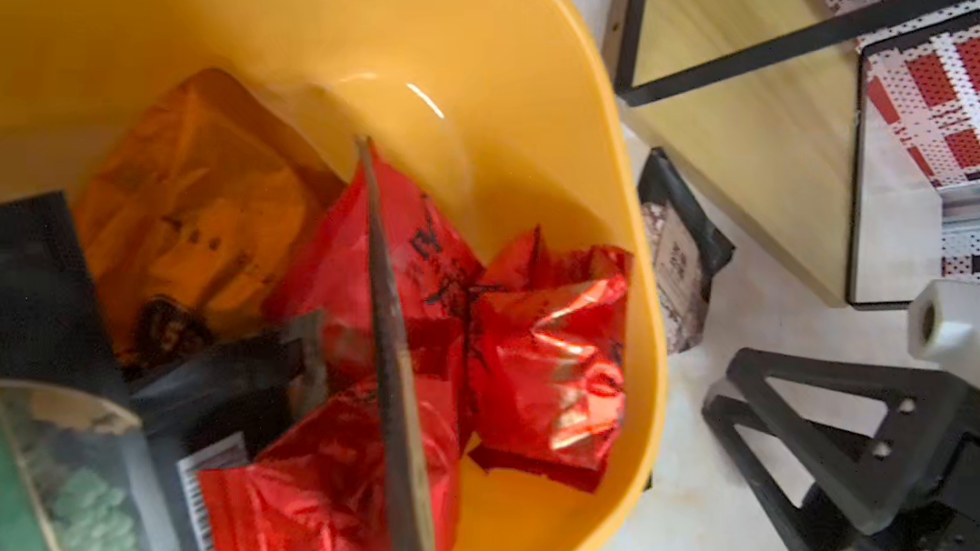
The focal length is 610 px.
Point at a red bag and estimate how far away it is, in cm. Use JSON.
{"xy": [547, 303], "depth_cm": 17.8}
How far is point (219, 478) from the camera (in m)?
0.14
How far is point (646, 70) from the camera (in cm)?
30.3
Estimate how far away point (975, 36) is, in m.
0.49
